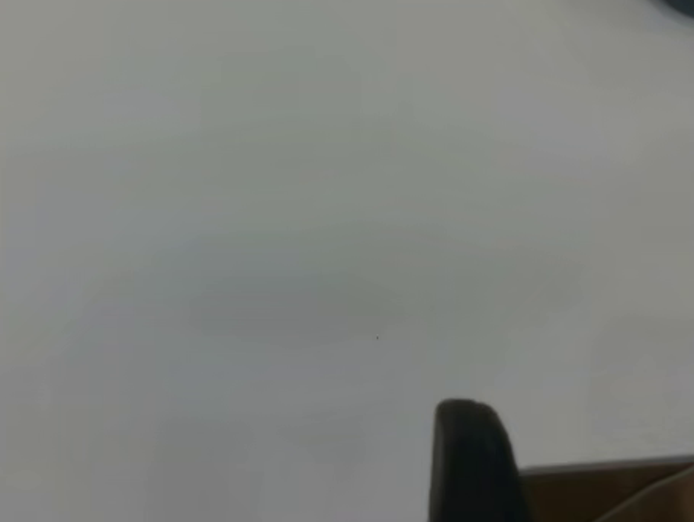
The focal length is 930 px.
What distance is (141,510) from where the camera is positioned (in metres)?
0.45

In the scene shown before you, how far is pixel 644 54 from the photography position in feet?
1.87

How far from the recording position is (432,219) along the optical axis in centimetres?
52.0

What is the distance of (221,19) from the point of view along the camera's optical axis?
0.57 metres

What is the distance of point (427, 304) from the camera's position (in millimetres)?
499

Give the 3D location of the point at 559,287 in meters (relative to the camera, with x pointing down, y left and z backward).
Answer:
(0.014, -0.113, -0.504)

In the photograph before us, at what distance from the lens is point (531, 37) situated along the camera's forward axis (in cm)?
57.3

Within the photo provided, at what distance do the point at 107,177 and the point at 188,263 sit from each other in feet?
0.24

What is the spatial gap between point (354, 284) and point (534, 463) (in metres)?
0.13

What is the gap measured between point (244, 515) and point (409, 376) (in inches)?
4.24

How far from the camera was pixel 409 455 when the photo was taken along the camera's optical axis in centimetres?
10.9

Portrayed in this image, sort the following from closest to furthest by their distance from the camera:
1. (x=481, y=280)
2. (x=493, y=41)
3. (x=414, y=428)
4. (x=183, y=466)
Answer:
(x=414, y=428) → (x=183, y=466) → (x=481, y=280) → (x=493, y=41)

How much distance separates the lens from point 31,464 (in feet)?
1.50

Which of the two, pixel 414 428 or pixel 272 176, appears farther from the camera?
pixel 272 176

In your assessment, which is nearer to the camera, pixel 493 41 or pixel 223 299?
pixel 223 299

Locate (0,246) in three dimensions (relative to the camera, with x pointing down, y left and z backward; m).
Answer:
(-0.008, 0.189, -0.506)

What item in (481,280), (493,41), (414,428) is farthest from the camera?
(493,41)

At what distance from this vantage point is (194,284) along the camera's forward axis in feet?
1.64

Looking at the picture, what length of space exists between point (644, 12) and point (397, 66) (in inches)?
6.17

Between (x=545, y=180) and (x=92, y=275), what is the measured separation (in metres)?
0.26

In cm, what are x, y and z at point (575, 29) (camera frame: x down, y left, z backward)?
(-14.1, -13.9, -57.6)

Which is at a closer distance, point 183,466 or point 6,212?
point 183,466

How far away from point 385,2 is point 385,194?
13.6cm
